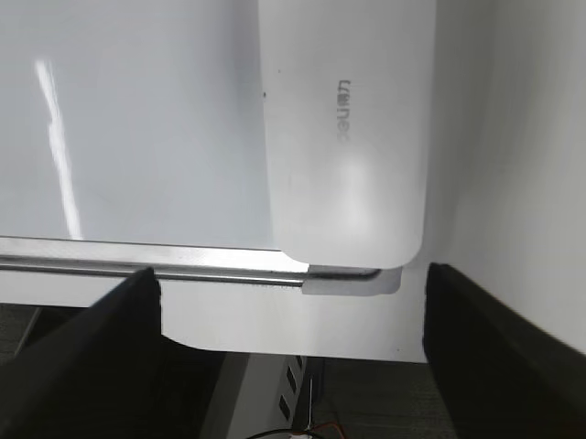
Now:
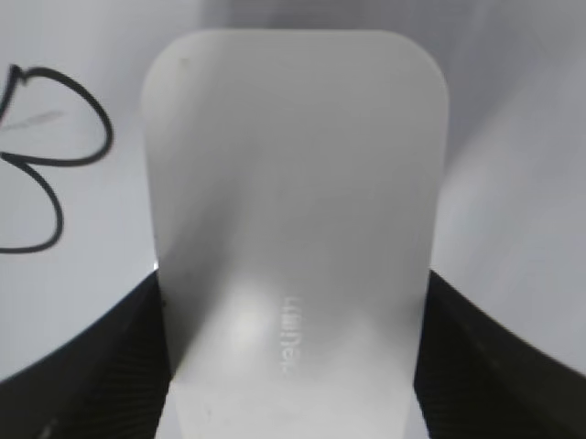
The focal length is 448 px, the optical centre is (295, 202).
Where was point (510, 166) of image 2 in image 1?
out of view
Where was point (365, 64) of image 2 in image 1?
out of view
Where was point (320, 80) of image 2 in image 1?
out of view
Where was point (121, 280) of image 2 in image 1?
out of view
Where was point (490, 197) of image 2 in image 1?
out of view
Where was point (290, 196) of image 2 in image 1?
out of view
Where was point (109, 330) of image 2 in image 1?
on the gripper
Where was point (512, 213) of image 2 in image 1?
out of view
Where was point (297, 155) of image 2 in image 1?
out of view
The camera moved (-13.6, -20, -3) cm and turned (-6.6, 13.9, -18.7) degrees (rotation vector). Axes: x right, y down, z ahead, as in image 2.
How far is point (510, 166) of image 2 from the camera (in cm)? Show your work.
Same point in image 1: out of view, so can't triangulate
Depth ≈ 15.7 cm
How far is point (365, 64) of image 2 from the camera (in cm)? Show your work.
Same point in image 1: out of view, so can't triangulate
Depth ≈ 8.7 cm
